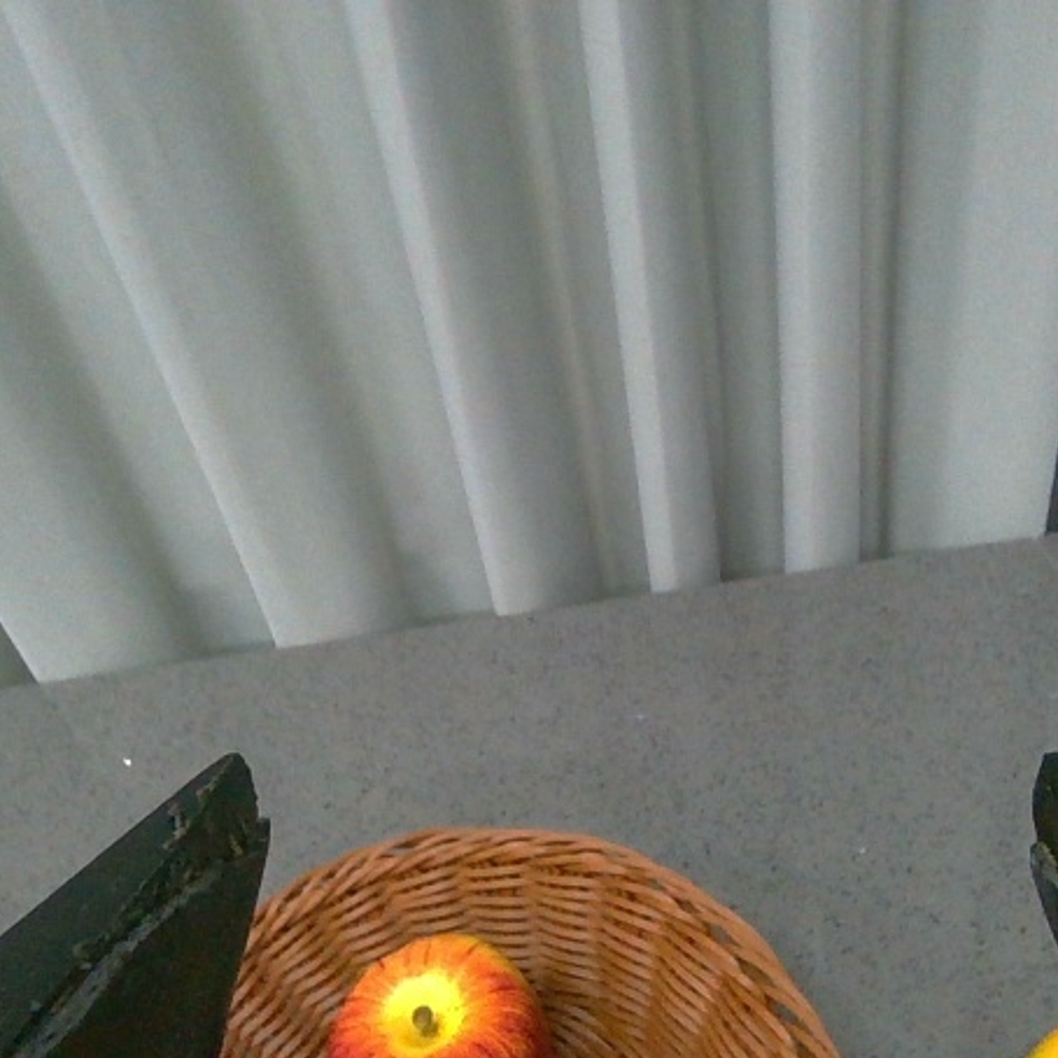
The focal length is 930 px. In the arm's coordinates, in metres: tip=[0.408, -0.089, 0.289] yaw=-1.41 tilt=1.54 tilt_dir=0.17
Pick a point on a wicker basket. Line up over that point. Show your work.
Wicker basket: at (674, 1012)
Spot straight below the gripper: below the picture
Offset right in the picture ≈ 0.003 m
Offset up in the picture ≈ 0.112 m
Picture right, in the arm's axes = (cos(yaw), sin(yaw)) = (cos(-1.41), sin(-1.41)) = (0.160, -0.987)
Picture up, in the arm's axes = (-sin(yaw), cos(yaw)) = (0.987, 0.160)
Move = offset right · picture right + offset up · picture up = 0.003 · (0.160, -0.987) + 0.112 · (0.987, 0.160) = (0.111, 0.015) m
New position = tip + move = (0.408, -0.089) + (0.111, 0.015) = (0.519, -0.074) m
Length of the move = √(0.111² + 0.015²) = 0.112 m
Lined up already (within 0.02 m)? 0.112 ≥ 0.02, so no
